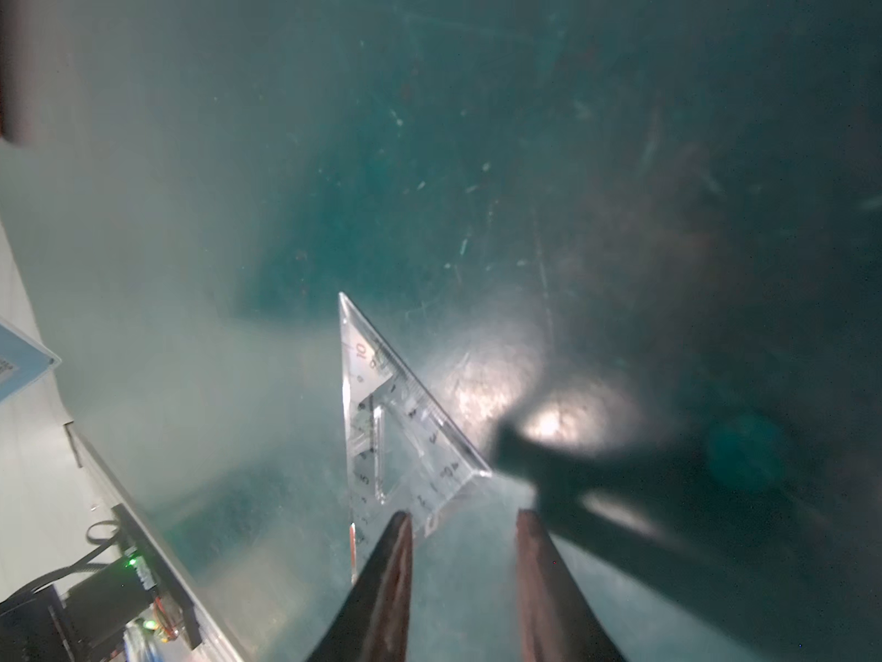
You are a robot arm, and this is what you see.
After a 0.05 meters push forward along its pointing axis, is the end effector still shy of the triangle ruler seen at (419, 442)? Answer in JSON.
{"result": false}
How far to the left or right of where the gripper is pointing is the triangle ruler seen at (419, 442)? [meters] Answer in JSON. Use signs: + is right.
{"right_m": -0.012}
